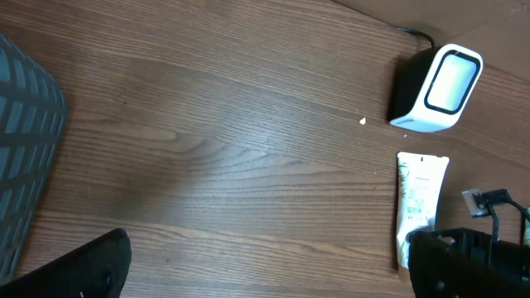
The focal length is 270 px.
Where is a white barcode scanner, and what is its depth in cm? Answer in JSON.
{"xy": [442, 71], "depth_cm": 38.0}
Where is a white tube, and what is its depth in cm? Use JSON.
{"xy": [420, 168], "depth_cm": 46.4}
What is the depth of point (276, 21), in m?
0.394
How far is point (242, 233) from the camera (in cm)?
38.6
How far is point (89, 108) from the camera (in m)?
0.329
